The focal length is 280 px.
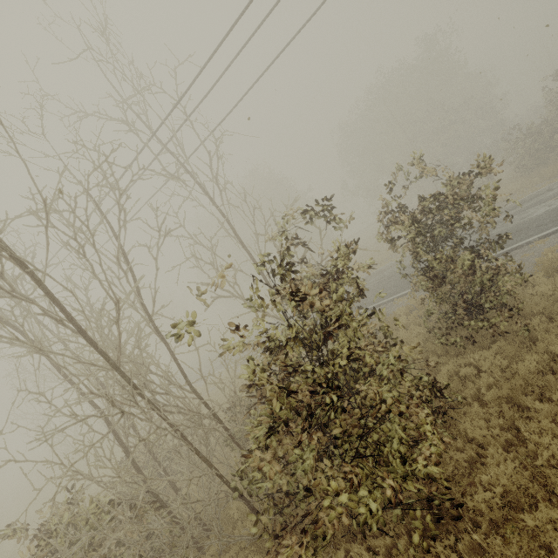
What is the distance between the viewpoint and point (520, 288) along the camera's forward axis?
8227 millimetres

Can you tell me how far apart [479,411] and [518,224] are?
1165 cm

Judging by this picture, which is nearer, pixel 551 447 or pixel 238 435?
pixel 551 447

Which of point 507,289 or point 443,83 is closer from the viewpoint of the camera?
point 507,289

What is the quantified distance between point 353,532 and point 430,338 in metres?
6.34

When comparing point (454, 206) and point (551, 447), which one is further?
point (454, 206)

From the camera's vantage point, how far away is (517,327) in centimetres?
727

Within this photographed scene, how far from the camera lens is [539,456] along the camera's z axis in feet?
14.6

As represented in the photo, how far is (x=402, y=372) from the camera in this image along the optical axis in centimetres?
425

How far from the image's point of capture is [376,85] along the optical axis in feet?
99.1

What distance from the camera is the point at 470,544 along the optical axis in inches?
167

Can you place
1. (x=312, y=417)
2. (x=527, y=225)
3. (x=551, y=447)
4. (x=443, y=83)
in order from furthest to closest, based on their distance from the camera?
(x=443, y=83) > (x=527, y=225) > (x=551, y=447) > (x=312, y=417)

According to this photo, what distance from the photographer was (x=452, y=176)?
7.10m

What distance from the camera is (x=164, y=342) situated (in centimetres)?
617

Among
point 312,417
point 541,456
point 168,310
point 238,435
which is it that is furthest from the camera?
point 168,310

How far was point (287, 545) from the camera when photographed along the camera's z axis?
5.09m

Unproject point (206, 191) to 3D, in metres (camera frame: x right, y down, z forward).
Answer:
(-2.47, -2.97, 9.47)

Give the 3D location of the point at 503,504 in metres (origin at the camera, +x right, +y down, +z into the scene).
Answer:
(3.75, 3.76, 4.66)

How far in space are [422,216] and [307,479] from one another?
674 centimetres

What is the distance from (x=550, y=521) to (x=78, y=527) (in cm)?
925

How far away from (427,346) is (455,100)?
106ft
